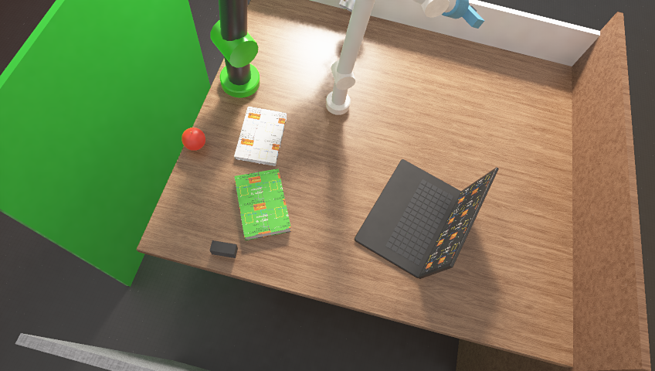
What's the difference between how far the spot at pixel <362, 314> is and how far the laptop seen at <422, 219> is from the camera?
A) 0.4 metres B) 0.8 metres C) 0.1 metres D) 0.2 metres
B)
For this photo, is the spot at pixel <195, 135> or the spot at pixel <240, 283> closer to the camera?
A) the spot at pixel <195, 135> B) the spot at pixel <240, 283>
A)
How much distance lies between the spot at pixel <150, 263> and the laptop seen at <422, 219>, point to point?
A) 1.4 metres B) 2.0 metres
A)
